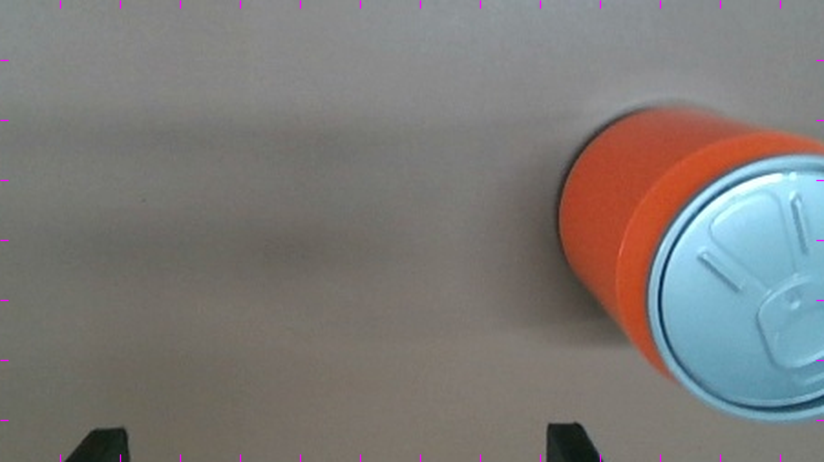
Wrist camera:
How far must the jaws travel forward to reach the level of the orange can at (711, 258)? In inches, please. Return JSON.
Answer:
{"estimate_in": 10}
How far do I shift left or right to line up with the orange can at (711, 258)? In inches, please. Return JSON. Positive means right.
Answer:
{"right_in": 8}
